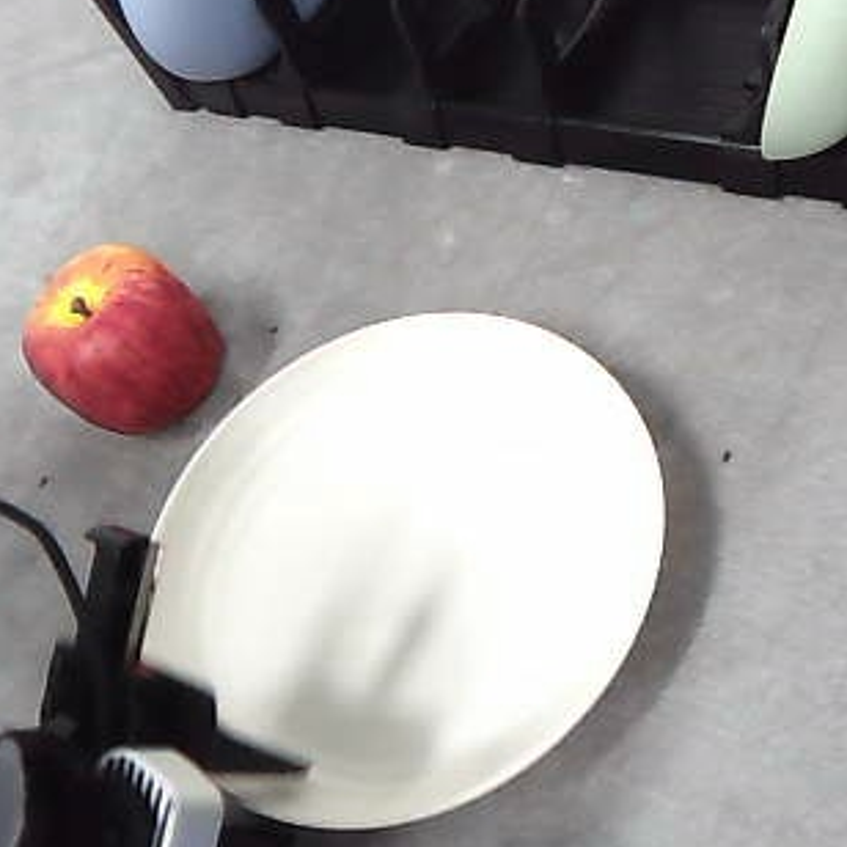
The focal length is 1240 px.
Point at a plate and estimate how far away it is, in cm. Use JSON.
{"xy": [430, 532], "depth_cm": 46.2}
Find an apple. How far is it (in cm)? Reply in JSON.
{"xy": [127, 336], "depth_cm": 48.8}
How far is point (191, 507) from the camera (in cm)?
48.2
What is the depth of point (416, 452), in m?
0.482
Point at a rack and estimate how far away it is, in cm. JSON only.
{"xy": [675, 100], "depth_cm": 50.8}
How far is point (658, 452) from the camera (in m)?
0.444
